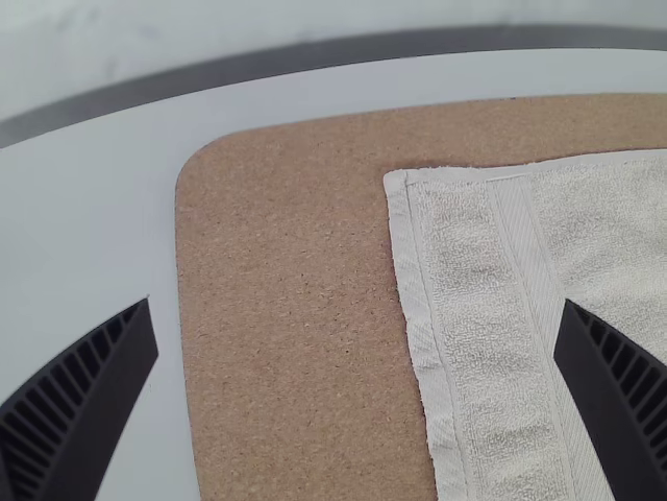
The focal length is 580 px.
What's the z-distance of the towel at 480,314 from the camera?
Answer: 28.7 cm
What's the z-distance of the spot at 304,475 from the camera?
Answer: 25.0 cm
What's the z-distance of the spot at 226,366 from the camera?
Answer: 27.5 cm
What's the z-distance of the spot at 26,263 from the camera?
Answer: 30.2 cm
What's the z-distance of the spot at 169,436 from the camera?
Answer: 26.0 cm
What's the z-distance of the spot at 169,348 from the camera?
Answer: 28.1 cm
